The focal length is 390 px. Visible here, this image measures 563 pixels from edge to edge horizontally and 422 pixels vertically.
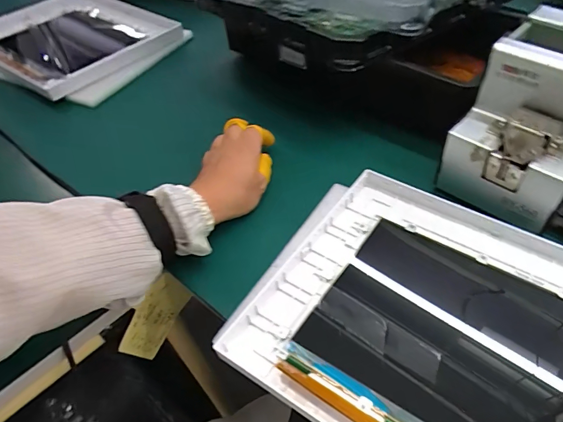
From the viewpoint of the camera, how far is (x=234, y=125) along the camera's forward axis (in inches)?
19.70

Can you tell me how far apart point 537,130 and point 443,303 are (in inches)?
28.01

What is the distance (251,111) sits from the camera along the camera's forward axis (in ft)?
2.21

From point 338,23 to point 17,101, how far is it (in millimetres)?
553

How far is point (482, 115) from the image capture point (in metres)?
0.39

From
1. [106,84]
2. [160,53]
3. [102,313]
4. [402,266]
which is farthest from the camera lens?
[402,266]

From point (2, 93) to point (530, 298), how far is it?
1.15m

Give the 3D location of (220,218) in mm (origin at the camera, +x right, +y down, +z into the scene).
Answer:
(-62, 9, 420)

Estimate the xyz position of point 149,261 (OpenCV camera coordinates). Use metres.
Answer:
(-0.114, 0.045, 0.355)

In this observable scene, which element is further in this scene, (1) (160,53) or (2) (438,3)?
(1) (160,53)

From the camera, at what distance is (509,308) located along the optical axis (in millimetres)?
884

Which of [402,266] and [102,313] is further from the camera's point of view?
[402,266]

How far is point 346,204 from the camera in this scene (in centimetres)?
41.7

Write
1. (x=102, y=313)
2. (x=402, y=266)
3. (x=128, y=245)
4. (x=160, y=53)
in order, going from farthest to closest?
(x=402, y=266) > (x=160, y=53) > (x=102, y=313) > (x=128, y=245)

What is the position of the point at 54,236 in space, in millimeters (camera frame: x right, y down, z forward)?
(-168, 20, 314)

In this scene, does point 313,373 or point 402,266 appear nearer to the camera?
point 313,373

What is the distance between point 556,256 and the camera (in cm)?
33.8

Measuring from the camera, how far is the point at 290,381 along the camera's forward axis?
0.29 meters

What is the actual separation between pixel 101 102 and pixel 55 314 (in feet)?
1.67

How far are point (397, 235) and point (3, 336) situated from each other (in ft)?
2.74

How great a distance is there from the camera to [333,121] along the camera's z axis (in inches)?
23.87

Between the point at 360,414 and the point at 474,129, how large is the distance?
11.77 inches

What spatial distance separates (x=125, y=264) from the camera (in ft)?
1.11
